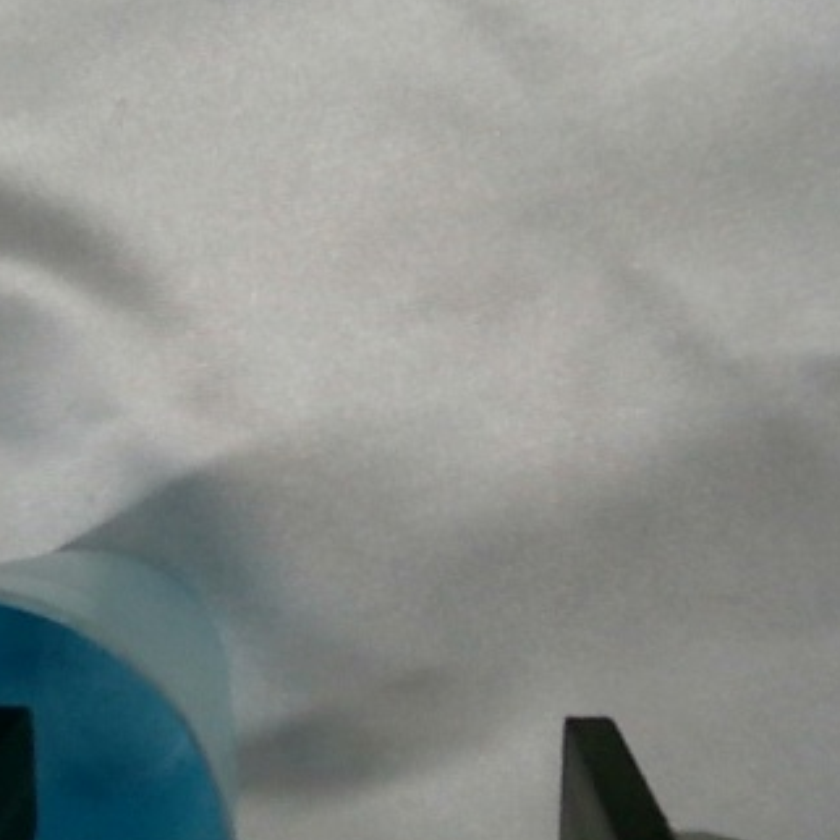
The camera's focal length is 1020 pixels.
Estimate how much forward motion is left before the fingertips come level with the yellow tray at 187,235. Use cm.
not found
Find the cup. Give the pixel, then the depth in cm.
105,705, 22 cm
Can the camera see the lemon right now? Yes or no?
no
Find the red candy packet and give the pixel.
not found
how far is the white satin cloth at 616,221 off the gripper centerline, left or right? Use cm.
right: 6 cm
